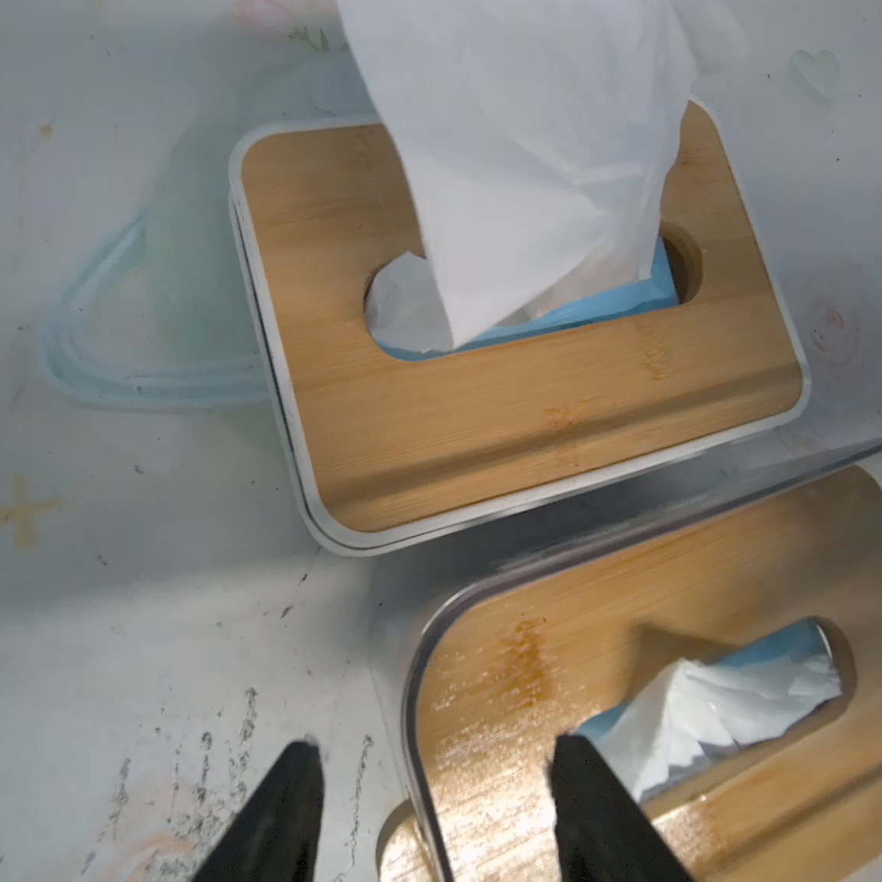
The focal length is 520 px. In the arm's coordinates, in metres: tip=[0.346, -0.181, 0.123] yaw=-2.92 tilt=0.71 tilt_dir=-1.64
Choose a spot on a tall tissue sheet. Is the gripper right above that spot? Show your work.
Tall tissue sheet: at (528, 62)
Where the gripper would land: (403, 698)
Error right in the image ≈ 0.009 m
Error up in the image ≈ 0.110 m
Image right, in the arm's axes = (cos(yaw), sin(yaw)) = (cos(-2.92), sin(-2.92)) = (-0.976, -0.220)
Image up, in the arm's axes = (-sin(yaw), cos(yaw)) = (0.220, -0.976)
Move = error right × image right + error up × image up = 0.009 × (-0.976, -0.220) + 0.110 × (0.220, -0.976) = (0.015, -0.109) m
Target = tip + move = (0.346, -0.181) + (0.015, -0.109) = (0.361, -0.290) m
Length of the move = √(0.015² + (-0.109)²) = 0.110 m
Lined up (within 0.02 m)? 0.110 ≥ 0.02, so no
